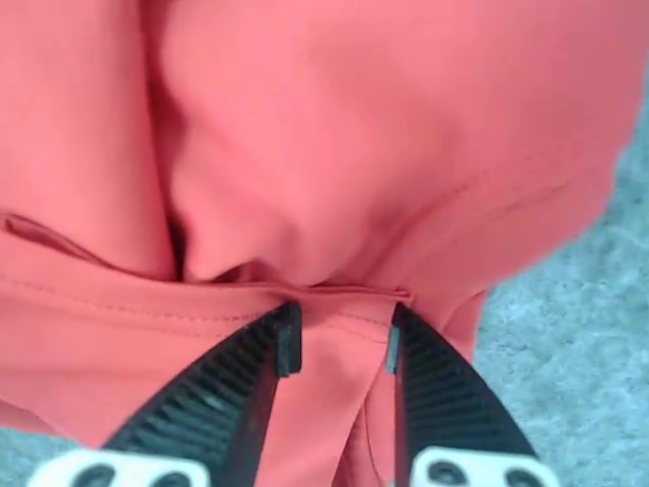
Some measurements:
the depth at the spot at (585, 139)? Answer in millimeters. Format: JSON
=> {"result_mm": 102}
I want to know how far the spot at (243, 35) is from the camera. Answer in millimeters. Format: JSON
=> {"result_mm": 95}
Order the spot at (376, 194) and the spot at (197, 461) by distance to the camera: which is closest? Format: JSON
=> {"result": "spot at (197, 461)"}
